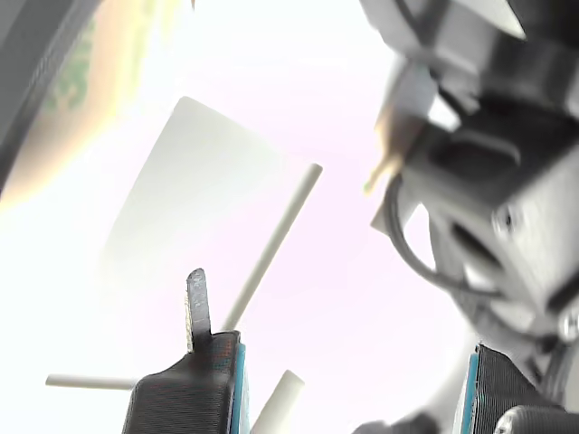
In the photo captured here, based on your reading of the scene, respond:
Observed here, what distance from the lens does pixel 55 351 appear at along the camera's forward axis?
0.596ft

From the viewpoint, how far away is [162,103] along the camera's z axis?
0.560 ft

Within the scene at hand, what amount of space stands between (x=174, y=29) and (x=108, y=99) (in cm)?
2.6

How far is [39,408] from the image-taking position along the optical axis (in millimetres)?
186

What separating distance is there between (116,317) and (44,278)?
0.035 meters

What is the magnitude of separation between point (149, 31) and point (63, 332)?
9.6cm

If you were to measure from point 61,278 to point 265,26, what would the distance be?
0.098 metres

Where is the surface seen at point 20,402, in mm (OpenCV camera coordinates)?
(-92, 57, 178)

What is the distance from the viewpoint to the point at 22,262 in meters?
0.159

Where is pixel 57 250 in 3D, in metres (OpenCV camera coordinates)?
(-0.069, 0.005, 0.167)

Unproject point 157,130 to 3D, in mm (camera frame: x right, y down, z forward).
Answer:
(-41, -29, 175)

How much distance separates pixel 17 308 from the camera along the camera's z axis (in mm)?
164

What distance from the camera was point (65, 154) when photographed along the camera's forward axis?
155mm

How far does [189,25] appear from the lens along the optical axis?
0.535ft

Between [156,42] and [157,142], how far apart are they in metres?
0.032

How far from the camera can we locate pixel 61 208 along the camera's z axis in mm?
161

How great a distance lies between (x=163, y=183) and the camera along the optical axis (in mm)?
187
